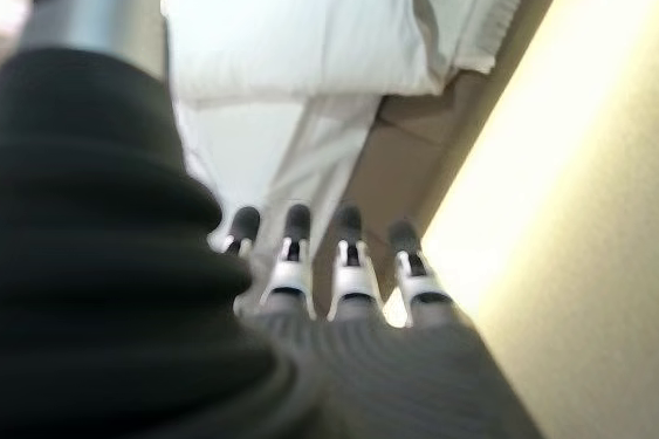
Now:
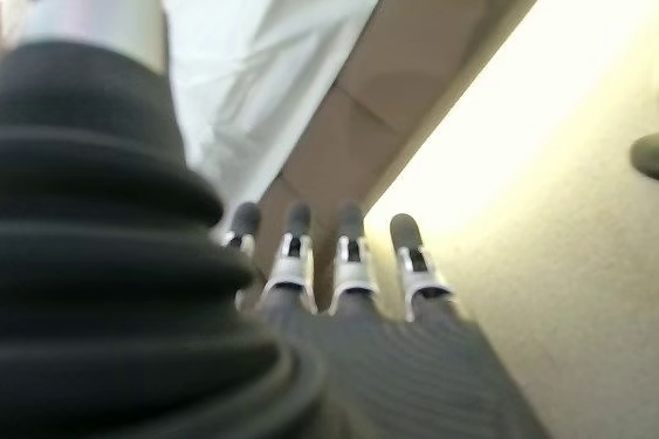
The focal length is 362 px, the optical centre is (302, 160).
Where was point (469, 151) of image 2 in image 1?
[466, 254]
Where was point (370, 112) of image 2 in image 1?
[367, 228]
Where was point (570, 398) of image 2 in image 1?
out of view
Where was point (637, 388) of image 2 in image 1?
out of view
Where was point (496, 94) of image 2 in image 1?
[478, 204]
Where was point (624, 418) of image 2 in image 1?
out of view
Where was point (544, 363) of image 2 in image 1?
out of view
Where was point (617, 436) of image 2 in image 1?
out of view
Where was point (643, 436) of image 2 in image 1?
out of view
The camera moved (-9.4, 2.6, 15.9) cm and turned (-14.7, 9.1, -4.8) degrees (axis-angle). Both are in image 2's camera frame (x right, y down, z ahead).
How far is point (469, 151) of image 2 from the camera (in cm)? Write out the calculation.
Match in image 1: (466, 254)
Lens distortion: small
Corrected for the turn = (466, 254) rotated by (14.7, -9.1, 4.8) degrees = (392, 166)
Parallax in x = 392 - 469 = -77 px
Pixels from centre = 392 - 302 = 90 px
Depth = (focal length * move right - pixels from centre * move ahead) / parallax = (362 * (-9.4) - 90 * 15.9) / (-77) = (-3402.8 - 1431) / (-77) = -4833.8 / (-77) = 62.8 cm
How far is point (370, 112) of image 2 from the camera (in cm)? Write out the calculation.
Match in image 1: (367, 228)
Lens distortion: small
Corrected for the turn = (367, 228) rotated by (14.7, -9.1, 4.8) degrees = (306, 137)
Parallax in x = 306 - 370 = -64 px
Pixels from centre = 306 - 302 = 4 px
Depth = (focal length * move right - pixels from centre * move ahead) / parallax = (362 * (-9.4) - 4 * 15.9) / (-64) = (-3402.8 - 63.6) / (-64) = -3466.4 / (-64) = 54.2 cm
